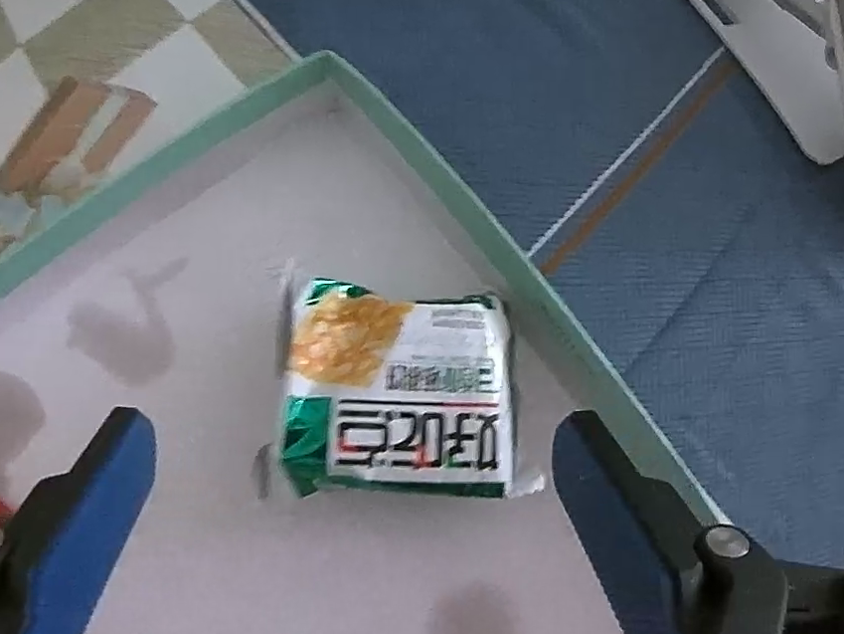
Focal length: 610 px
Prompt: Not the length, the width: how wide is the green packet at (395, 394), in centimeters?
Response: Approx. 5.9 cm

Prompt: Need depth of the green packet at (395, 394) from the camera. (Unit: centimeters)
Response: Approx. 15.0 cm

